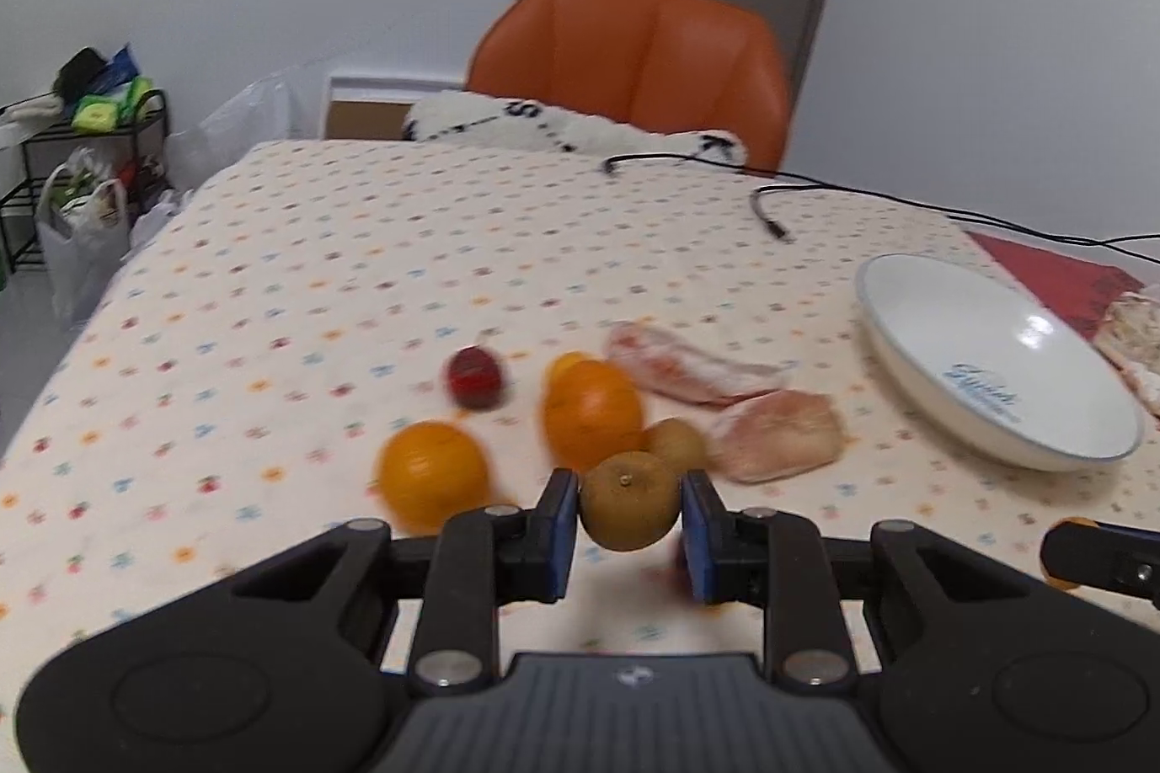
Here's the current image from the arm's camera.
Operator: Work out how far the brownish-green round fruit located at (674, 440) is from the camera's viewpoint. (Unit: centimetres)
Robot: About 23.0 centimetres
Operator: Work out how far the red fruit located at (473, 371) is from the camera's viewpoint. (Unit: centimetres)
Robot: About 24.4 centimetres
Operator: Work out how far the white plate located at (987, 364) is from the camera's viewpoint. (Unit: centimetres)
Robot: About 36.7 centimetres
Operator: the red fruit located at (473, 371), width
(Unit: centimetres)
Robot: About 2.4 centimetres
